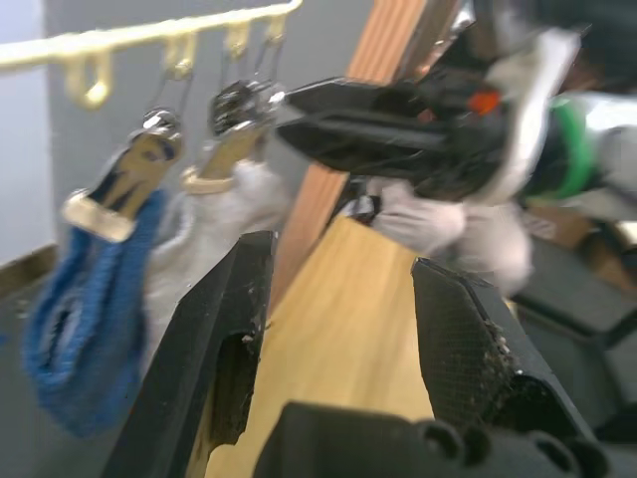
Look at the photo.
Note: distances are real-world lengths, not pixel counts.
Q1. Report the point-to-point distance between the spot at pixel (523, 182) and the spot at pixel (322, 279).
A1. 32.7 centimetres

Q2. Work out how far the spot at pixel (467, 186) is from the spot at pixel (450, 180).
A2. 0.9 centimetres

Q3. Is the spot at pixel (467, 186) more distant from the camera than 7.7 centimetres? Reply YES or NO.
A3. YES

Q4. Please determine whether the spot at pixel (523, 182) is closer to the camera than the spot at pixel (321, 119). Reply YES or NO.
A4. NO

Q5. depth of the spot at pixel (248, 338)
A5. 6.5 centimetres

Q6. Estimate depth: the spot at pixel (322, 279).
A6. 50.0 centimetres

